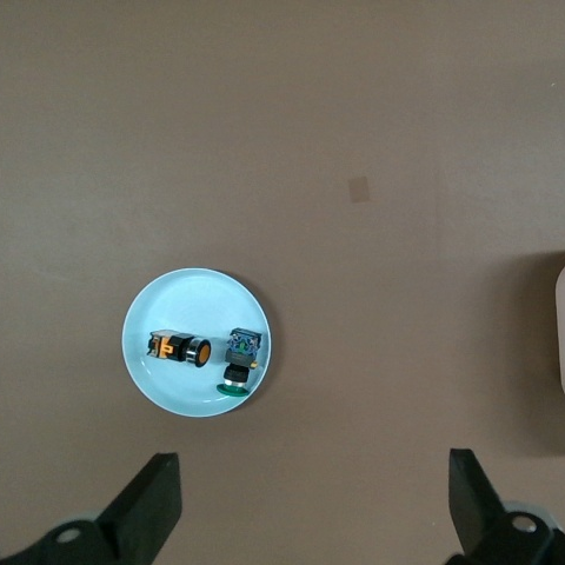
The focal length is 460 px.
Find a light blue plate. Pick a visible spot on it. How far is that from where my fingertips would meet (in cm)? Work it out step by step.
Where the fingertips would meet: pixel (317, 460), depth ≈ 16.4 cm
Light blue plate: pixel (205, 303), depth ≈ 57.1 cm
Forward = object depth - fingertip depth = 57.1 - 16.4 = 40.7 cm
Right of the fingertips ≈ -16.6 cm
Down from the fingertips ≈ -4.3 cm
Straight-line distance = sqrt(forward^2 + right^2 + down^2) = sqrt(40.7^2 + (-16.6)^2 + (-4.3)^2) = 44.2 cm
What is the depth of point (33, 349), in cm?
58.4
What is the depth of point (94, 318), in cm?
58.0
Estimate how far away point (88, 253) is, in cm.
57.5
